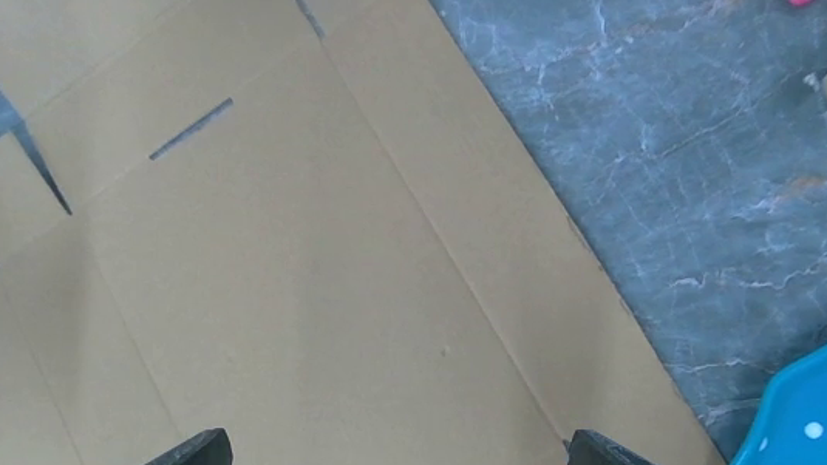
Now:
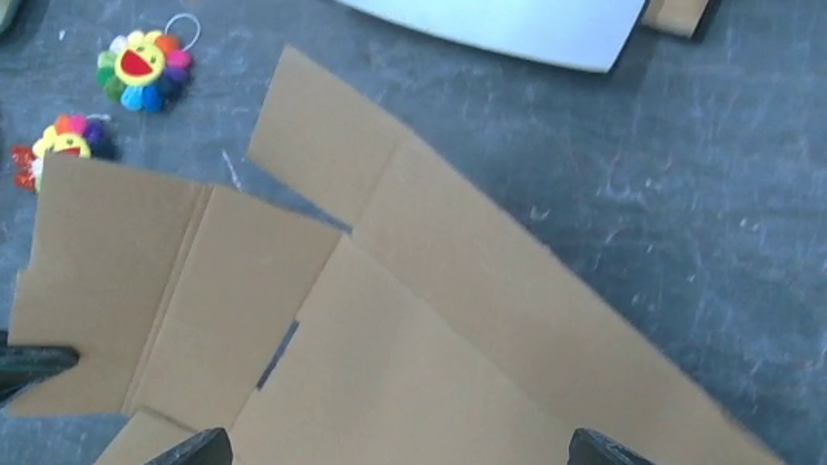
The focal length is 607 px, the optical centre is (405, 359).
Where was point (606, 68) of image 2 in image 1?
out of view
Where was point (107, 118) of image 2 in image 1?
out of view
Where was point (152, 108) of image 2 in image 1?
out of view
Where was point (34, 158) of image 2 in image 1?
out of view
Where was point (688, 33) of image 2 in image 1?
out of view
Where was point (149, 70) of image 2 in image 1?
out of view
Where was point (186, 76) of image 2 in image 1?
out of view
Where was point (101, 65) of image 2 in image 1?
out of view
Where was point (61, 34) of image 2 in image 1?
out of view
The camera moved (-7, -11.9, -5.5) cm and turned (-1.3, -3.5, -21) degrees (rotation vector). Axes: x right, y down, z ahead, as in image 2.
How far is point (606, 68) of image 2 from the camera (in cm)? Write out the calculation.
Same point in image 1: out of view, so can't triangulate
Depth by eye ≈ 35.3 cm
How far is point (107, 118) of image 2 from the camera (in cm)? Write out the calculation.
Same point in image 1: out of view, so can't triangulate
Depth by eye ≈ 48.7 cm
